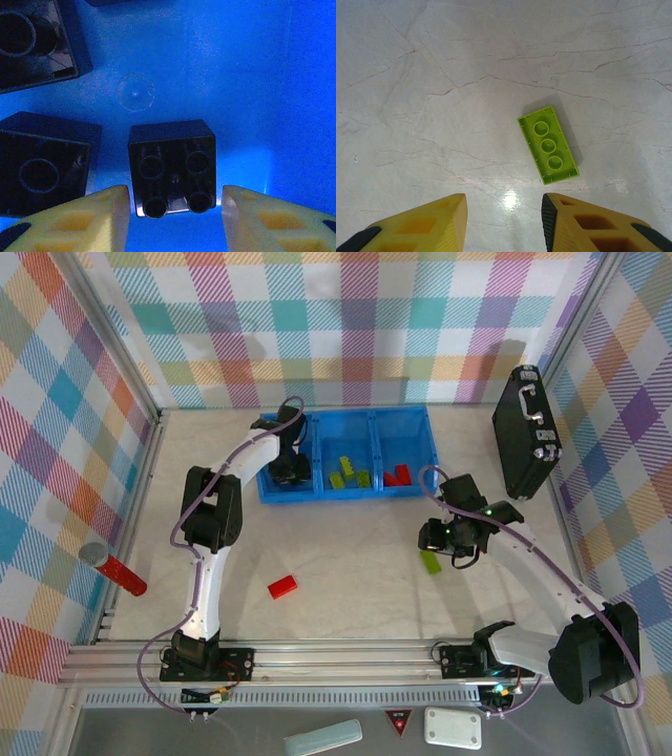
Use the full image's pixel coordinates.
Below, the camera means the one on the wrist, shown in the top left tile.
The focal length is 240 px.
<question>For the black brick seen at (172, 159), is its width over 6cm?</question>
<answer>no</answer>
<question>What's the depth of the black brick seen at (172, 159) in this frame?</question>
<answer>8.8cm</answer>
